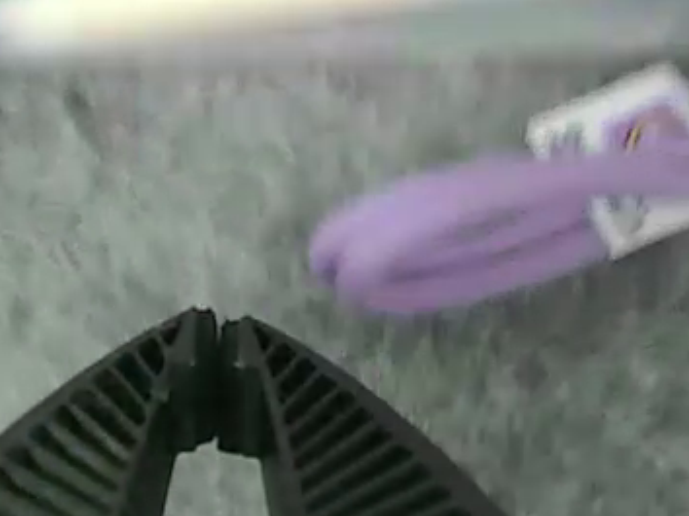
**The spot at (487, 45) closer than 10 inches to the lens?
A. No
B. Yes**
B

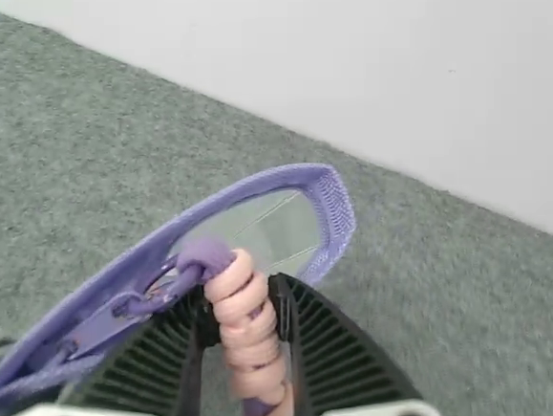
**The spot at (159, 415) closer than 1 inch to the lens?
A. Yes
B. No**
B

